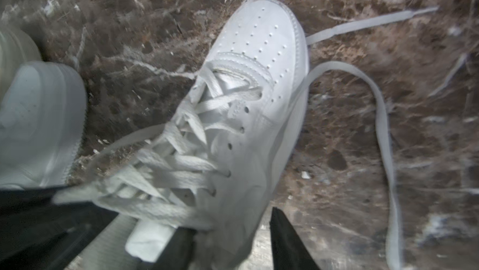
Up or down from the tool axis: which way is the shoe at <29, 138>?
To aim directly at the shoe at <29, 138>, the end effector must shift, in its own frame, down.
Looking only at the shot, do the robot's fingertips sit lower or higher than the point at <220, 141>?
The robot's fingertips are lower in the shot.
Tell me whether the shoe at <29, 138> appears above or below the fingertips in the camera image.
The shoe at <29, 138> appears above the fingertips in the camera image.
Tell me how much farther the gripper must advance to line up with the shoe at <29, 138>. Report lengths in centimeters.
Moving straight along its axis, the tool tip reaches the level of the shoe at <29, 138> after 10.0 cm.
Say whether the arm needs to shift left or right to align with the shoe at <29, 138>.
Aligning the TCP with the shoe at <29, 138> requires a shift to the left.
